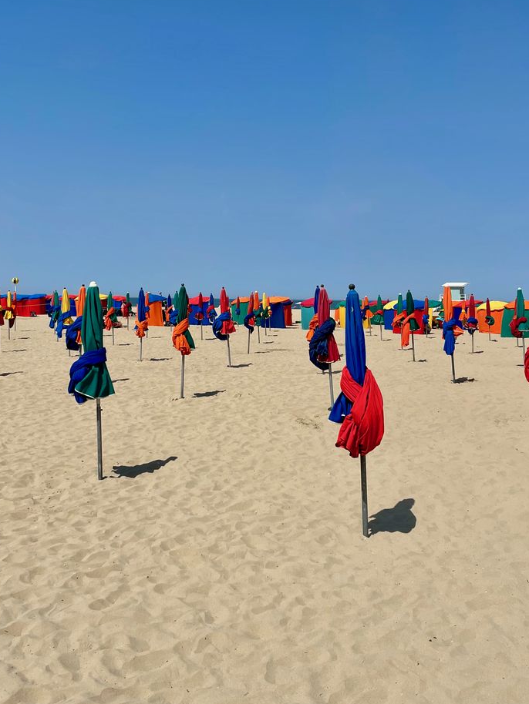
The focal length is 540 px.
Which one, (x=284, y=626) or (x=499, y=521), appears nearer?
(x=284, y=626)

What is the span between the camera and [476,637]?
547 centimetres

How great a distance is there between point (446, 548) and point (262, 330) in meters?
42.2

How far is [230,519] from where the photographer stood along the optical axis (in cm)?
812

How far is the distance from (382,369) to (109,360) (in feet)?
42.1

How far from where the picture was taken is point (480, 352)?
30.6 meters

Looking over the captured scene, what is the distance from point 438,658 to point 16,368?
72.2 ft

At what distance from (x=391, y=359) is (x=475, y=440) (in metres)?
15.4

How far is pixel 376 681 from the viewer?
4.80 m

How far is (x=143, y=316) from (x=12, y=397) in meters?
10.7

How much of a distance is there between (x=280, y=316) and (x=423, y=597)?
50.1 metres

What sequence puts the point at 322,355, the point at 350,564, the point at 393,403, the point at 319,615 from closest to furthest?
the point at 319,615 < the point at 350,564 < the point at 322,355 < the point at 393,403

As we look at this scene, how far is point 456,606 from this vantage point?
601 centimetres

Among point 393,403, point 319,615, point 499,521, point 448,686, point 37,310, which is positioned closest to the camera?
point 448,686

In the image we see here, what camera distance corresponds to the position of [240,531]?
7.70m

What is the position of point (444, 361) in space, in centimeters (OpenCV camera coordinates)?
(865, 43, 2615)

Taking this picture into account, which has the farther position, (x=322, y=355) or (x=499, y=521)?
(x=322, y=355)

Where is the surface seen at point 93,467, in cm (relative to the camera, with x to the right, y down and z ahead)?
(-325, 218, 1026)

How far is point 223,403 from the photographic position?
15.9m

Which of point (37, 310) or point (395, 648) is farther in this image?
point (37, 310)

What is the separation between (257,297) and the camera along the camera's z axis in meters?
42.1

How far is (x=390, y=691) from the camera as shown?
468 centimetres

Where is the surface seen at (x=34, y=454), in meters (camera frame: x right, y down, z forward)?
(-4.70, 2.07, 10.97)
